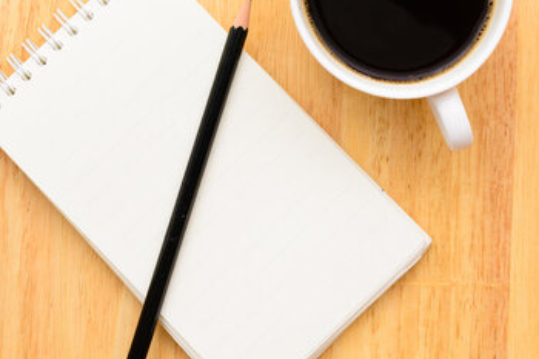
the white notepad near [247, 201] size along longest axis ... 16.9 cm
the white spiral coil near [53, 36] ↔ the black pencil near [185, 197] distance ... 8.6 cm
the white notepad near [247, 201] width estimate ... 10.0 cm
width of the cup handle near [451, 119] in scene ... 1.1 cm
